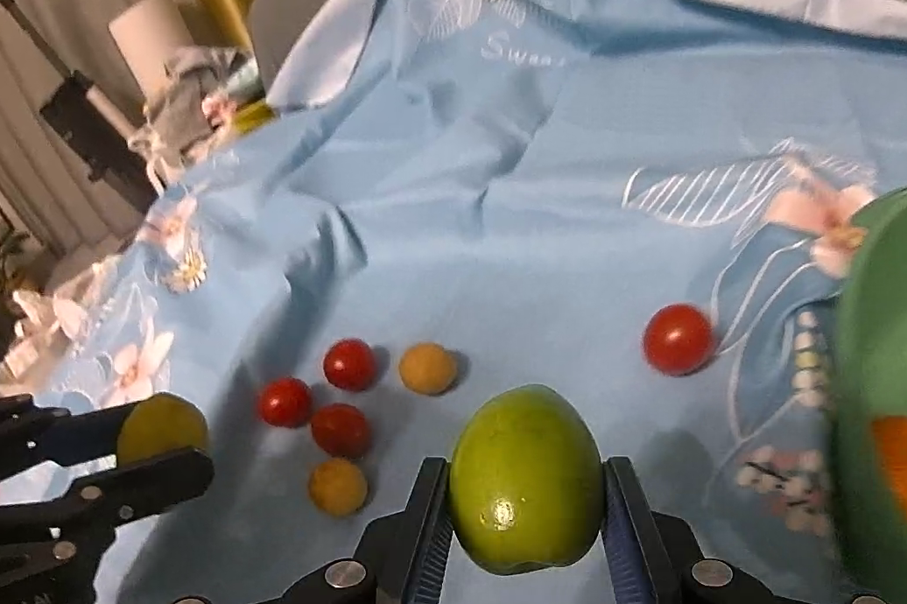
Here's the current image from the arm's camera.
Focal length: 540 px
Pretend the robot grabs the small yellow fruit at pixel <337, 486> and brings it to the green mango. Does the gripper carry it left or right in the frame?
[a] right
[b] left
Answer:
[a]
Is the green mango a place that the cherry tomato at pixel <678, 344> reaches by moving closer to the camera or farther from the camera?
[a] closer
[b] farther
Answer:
[a]
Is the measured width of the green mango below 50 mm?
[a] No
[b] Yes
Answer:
[b]
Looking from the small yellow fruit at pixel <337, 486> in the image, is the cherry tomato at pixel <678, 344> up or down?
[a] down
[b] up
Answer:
[b]
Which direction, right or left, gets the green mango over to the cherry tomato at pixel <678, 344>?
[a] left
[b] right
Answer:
[b]
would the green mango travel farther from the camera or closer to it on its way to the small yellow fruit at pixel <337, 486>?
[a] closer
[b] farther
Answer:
[b]
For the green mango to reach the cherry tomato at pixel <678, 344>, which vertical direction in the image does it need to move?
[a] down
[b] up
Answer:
[b]
